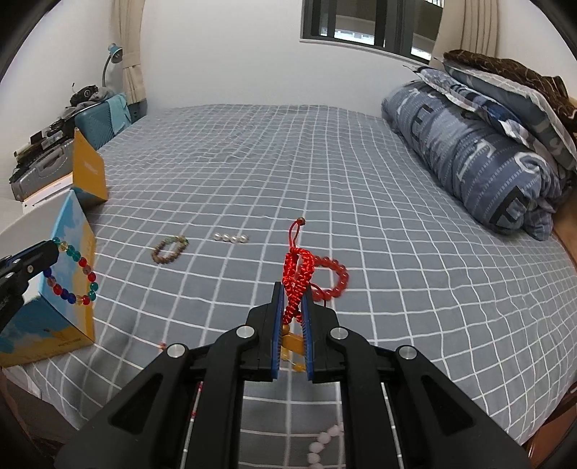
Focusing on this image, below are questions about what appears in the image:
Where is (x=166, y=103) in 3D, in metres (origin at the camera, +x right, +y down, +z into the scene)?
(-0.784, -0.805, 1.022)

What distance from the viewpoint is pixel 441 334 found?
22.6cm

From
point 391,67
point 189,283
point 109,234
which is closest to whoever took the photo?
point 189,283

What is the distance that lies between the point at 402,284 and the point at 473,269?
0.165 meters

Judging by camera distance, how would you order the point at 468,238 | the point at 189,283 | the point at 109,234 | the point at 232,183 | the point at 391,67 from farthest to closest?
the point at 391,67, the point at 232,183, the point at 468,238, the point at 109,234, the point at 189,283

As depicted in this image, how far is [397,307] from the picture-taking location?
263 mm

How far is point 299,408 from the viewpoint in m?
0.169

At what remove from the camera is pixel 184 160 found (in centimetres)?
61.1

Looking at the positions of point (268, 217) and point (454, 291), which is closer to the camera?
point (454, 291)

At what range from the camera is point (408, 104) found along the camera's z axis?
71.8cm

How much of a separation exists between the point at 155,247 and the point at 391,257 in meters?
0.385

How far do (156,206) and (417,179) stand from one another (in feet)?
2.394

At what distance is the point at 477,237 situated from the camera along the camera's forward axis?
377 mm

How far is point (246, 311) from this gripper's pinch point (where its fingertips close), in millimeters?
146

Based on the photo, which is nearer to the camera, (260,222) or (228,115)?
(260,222)

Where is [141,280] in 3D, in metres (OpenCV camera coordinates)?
(-0.222, 0.067, 0.262)

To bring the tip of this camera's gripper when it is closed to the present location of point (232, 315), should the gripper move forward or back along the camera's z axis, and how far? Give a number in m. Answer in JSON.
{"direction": "forward", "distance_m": 0.116}

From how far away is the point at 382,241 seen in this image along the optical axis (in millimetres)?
364

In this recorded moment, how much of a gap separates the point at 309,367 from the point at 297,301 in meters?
0.046

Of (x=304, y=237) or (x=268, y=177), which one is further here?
(x=268, y=177)

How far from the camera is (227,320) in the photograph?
0.239 m

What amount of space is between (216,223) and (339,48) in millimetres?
1073

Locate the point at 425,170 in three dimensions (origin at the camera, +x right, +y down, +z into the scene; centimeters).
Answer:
(47.5, -23.2, 68.2)

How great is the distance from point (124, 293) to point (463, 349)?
478 mm

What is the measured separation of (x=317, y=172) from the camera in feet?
1.921

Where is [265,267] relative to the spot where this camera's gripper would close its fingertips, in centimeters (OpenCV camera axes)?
(-4.1, 0.9, 17.7)

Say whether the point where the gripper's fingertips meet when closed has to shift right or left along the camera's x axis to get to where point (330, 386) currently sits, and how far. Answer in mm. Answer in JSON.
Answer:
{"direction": "right", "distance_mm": 37}
